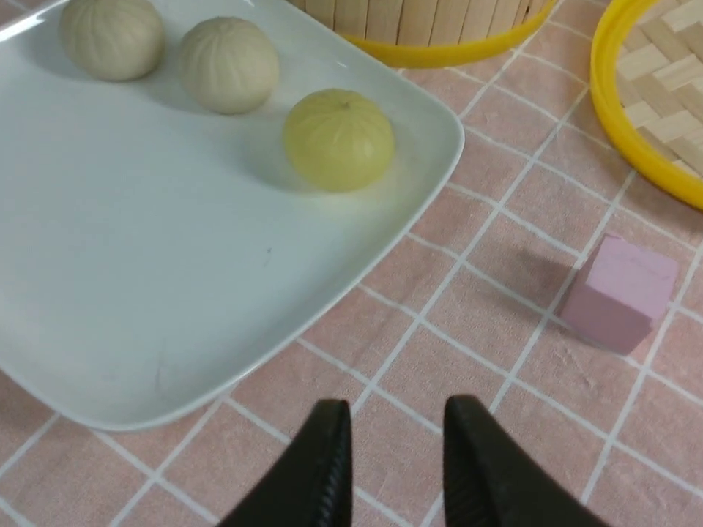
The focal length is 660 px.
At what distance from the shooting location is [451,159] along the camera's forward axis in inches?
13.11

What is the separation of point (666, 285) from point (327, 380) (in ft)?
0.492

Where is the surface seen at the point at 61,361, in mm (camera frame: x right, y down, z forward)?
(-119, 41, 277)

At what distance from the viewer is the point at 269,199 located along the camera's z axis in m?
0.329

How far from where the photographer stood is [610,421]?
0.281 meters

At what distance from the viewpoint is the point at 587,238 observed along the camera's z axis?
332 millimetres

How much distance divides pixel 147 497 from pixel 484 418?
0.190m

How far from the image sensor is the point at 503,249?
0.326 metres

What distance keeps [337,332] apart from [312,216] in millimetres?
63

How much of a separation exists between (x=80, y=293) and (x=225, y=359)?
73 millimetres

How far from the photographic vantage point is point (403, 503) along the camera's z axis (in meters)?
0.258

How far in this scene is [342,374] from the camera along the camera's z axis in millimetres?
285

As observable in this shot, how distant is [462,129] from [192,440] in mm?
217

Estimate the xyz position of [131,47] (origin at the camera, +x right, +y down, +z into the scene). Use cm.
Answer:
(-11.3, -11.1, 34.9)

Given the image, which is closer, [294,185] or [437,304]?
[437,304]

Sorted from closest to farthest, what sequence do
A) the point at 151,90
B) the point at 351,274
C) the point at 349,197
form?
the point at 351,274
the point at 349,197
the point at 151,90

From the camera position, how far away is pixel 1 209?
31.6cm

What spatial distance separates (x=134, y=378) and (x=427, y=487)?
0.127 m

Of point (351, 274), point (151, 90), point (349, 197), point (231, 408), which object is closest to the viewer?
point (231, 408)

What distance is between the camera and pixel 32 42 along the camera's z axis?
37.3cm

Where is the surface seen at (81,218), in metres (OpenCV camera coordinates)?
(-0.126, -0.021, 0.317)

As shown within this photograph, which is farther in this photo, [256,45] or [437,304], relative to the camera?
[256,45]

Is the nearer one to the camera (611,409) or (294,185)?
(611,409)
